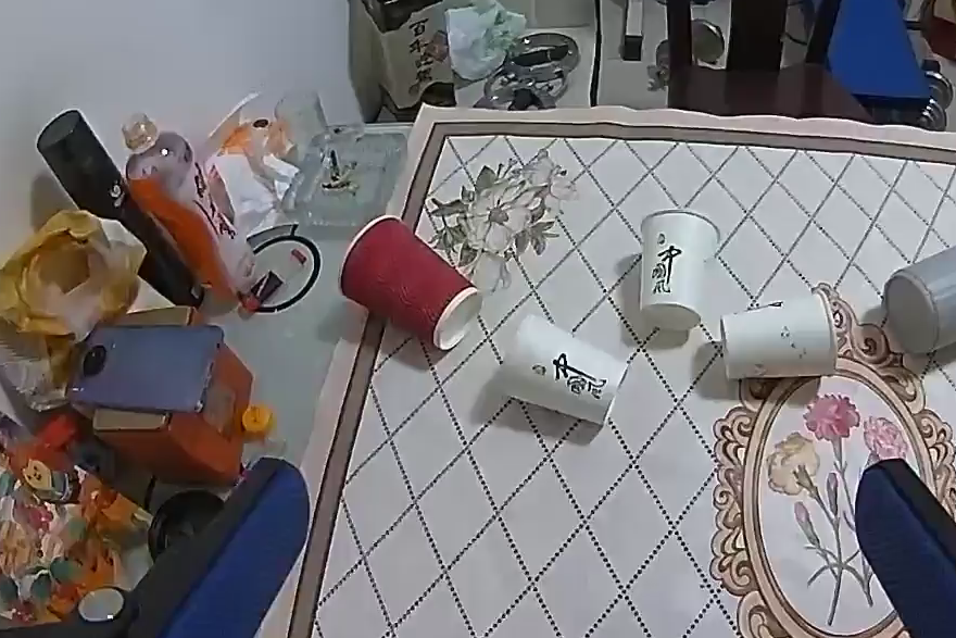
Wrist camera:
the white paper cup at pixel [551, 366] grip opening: 5.9 cm
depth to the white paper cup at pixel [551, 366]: 49.6 cm
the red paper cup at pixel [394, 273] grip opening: 7.0 cm
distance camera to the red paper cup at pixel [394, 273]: 54.4 cm
